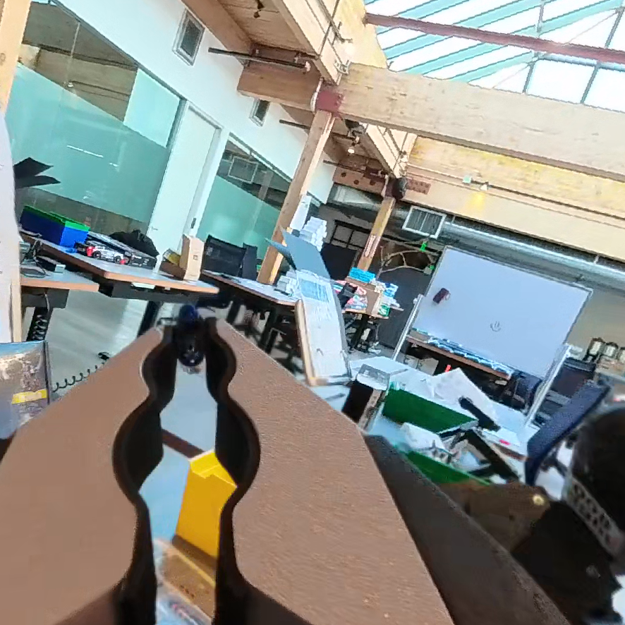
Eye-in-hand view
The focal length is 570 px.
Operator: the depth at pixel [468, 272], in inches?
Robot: Pixel [468, 272] sits about 163.7 in away.
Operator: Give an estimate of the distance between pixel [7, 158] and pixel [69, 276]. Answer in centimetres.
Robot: 205.3 cm or so.
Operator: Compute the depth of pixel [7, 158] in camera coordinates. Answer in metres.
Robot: Somewhere near 0.524 m.
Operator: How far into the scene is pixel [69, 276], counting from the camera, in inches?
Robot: Somewhere near 95.0 in.
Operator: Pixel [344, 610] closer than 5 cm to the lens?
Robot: No.
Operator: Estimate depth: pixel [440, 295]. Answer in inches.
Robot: Maybe 165.1 in.
